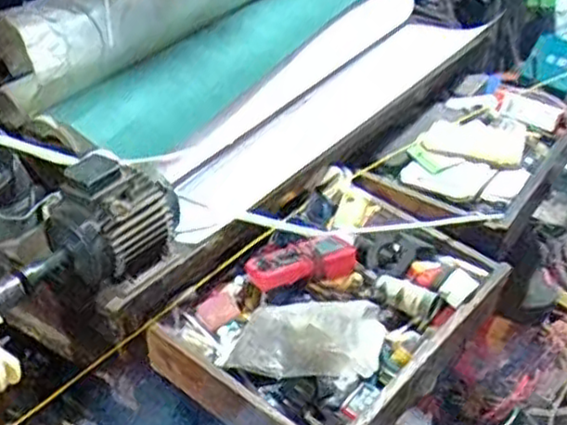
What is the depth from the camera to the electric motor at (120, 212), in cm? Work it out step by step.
Edge pixels: (98, 152), (98, 287)
Physical span across the line of sight ≈ 19.2 cm
Apparent span = 287 - 152 = 135 px
Focal length ≈ 720 px
Distance = focal length * physical span / apparent span = 720 * 19.2 / 135 = 102.4 cm
